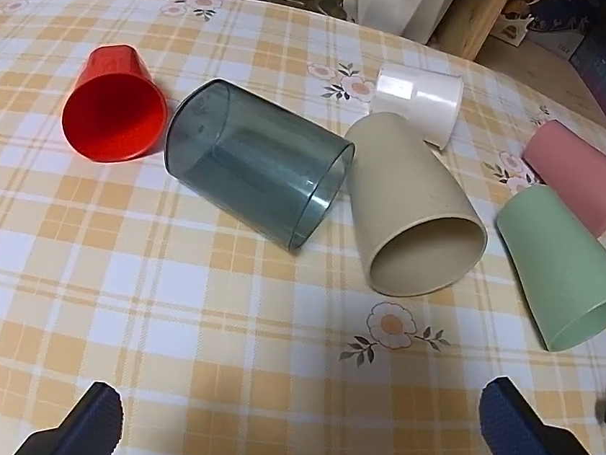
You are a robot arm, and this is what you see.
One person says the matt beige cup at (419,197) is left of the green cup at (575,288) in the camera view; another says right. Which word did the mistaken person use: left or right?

right

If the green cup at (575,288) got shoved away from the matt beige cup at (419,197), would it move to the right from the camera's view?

yes

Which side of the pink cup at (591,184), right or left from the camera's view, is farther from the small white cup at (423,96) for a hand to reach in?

right

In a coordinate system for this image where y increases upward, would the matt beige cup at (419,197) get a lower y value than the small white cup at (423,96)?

yes

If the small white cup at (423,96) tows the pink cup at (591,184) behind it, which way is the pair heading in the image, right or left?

left

